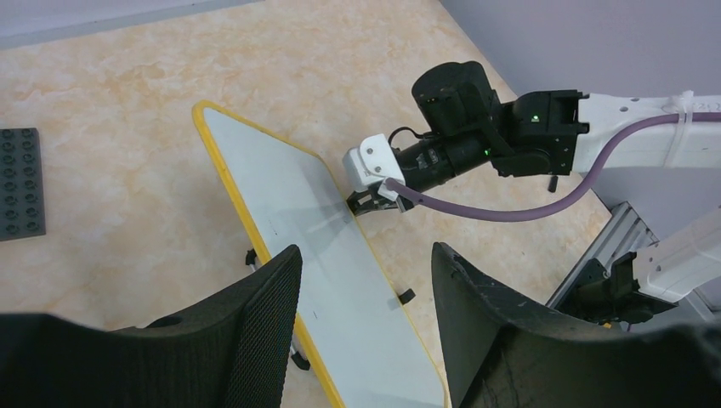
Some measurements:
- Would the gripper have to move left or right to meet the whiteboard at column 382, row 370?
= right
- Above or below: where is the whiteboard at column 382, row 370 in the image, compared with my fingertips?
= below
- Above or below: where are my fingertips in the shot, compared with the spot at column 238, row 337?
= above
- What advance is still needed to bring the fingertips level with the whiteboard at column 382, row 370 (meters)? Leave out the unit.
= 0.009
